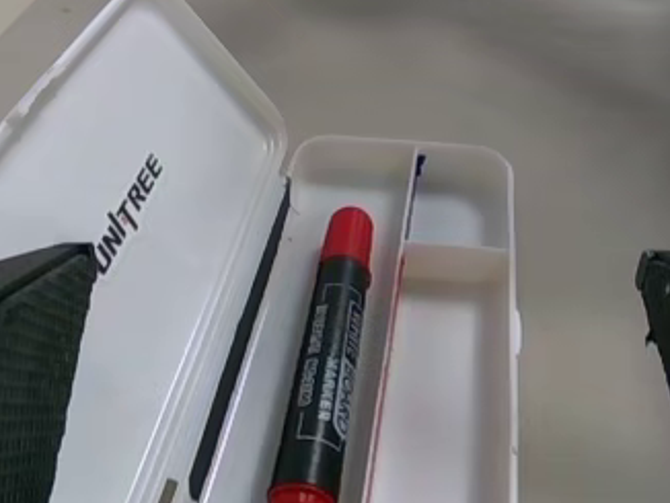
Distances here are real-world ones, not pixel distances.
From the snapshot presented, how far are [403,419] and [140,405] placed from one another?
0.07 metres

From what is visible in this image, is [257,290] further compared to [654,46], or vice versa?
[654,46]

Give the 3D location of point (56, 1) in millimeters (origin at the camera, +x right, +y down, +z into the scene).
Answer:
(-153, -138, 436)

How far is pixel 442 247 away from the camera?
27.1 centimetres

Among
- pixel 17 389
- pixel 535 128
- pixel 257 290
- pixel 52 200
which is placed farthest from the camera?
pixel 535 128

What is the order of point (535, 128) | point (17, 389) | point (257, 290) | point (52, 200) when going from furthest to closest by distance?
point (535, 128)
point (257, 290)
point (52, 200)
point (17, 389)

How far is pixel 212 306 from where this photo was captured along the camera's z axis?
249mm

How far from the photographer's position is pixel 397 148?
313 millimetres

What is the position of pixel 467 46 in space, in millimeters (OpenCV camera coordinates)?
(65, -102, 398)

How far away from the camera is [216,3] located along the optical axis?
17.06 inches

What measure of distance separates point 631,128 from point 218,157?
0.18m

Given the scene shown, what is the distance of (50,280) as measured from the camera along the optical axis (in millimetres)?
87

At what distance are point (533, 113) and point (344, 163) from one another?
95mm

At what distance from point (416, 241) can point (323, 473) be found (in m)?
0.11

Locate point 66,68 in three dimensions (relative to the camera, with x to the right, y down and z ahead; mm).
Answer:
(-76, -52, 226)

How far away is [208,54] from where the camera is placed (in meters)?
0.29

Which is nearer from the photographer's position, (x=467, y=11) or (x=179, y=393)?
(x=179, y=393)

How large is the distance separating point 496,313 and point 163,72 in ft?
0.45

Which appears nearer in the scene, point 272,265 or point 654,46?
point 272,265

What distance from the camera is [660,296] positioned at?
0.10 m

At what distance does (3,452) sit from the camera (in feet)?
0.24

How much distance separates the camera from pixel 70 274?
0.09 metres

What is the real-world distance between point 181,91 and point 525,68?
0.18 m
